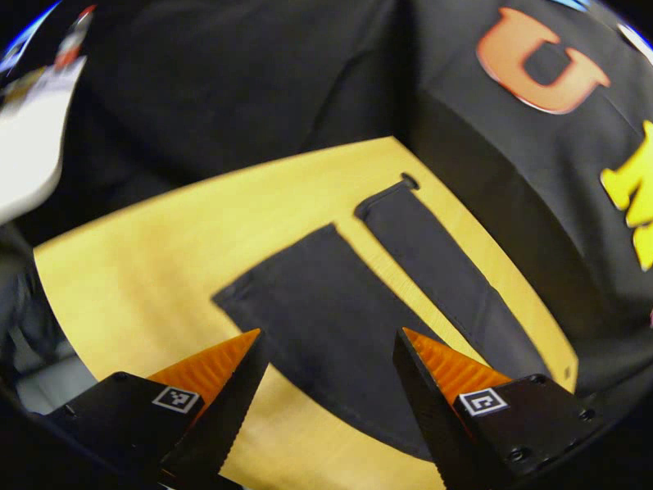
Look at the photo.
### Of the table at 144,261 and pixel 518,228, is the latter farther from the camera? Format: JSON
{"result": true}

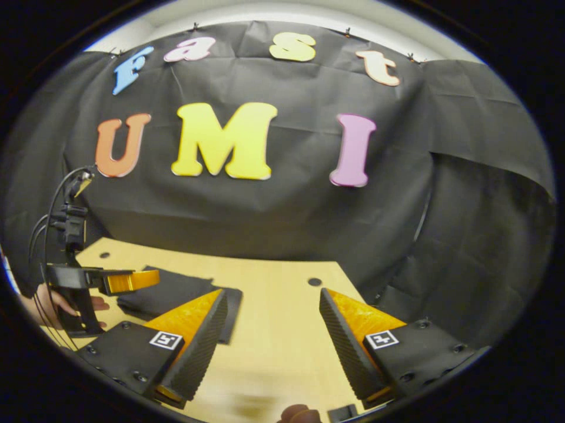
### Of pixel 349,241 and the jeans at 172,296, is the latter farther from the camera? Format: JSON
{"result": false}

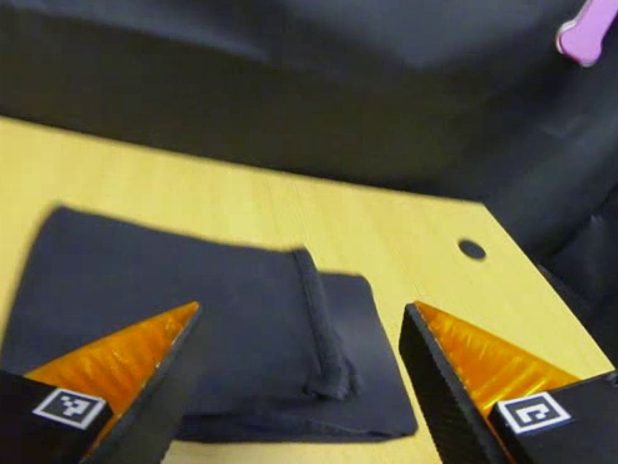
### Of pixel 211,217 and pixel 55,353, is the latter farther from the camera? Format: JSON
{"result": false}

